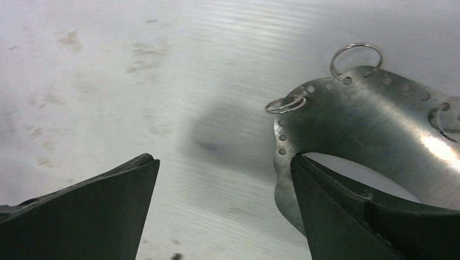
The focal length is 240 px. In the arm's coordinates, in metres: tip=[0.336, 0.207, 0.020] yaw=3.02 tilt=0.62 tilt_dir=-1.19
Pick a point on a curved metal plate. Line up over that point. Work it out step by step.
Curved metal plate: at (361, 123)
Where the gripper would land: (231, 148)
Error right in the image ~ 0.076 m
Error up in the image ~ 0.027 m
Image right, in the arm's axes = (cos(yaw), sin(yaw)) = (cos(3.02), sin(3.02)) = (-0.993, 0.121)
Image up, in the arm's axes = (-sin(yaw), cos(yaw)) = (-0.121, -0.993)
Move = error right * image right + error up * image up = 0.076 * (-0.993, 0.121) + 0.027 * (-0.121, -0.993) = (-0.079, -0.018) m
Goal = tip + move = (0.336, 0.207) + (-0.079, -0.018) = (0.257, 0.189) m
Length of the move = sqrt((-0.079)**2 + (-0.018)**2) = 0.081 m
Already lined up (within 0.02 m)? 0.081 >= 0.02, so no
